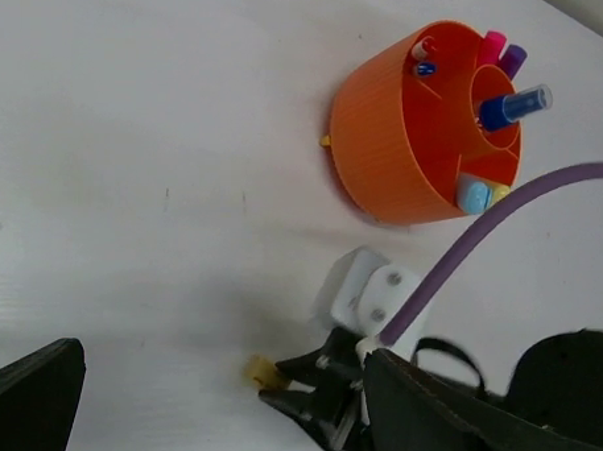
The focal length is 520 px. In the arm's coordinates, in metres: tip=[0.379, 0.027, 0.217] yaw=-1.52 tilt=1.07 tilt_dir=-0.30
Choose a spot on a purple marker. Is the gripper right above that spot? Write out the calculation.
Purple marker: at (515, 54)
Where the gripper would land: (59, 347)
Gap right in the picture ≈ 0.308 m
Gap up in the picture ≈ 0.228 m
Picture right, in the arm's axes = (cos(yaw), sin(yaw)) = (cos(-1.52), sin(-1.52)) = (0.051, -0.999)
Picture up, in the arm's axes = (-sin(yaw), cos(yaw)) = (0.999, 0.051)
Move = gap right · picture right + gap up · picture up = 0.308 · (0.051, -0.999) + 0.228 · (0.999, 0.051) = (0.243, -0.296) m
New position = tip + move = (0.379, 0.027) + (0.243, -0.296) = (0.622, -0.269) m
Distance to move = √(0.243² + (-0.296)²) = 0.383 m
Lined up (within 0.02 m)? 0.383 ≥ 0.02, so no
